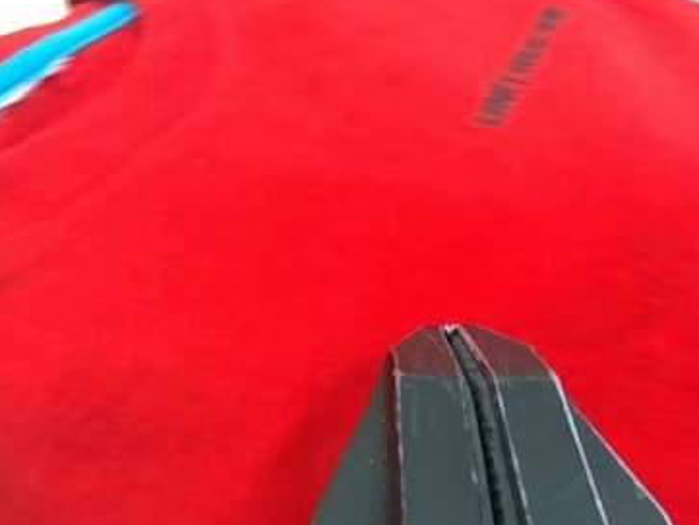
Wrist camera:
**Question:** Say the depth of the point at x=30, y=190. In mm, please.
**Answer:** 120

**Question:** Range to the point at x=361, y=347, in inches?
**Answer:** 3.9

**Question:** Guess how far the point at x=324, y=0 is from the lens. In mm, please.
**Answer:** 154

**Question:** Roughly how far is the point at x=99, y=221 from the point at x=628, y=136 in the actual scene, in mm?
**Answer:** 85

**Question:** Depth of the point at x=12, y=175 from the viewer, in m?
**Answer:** 0.123

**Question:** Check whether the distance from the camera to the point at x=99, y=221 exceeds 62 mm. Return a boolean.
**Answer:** True

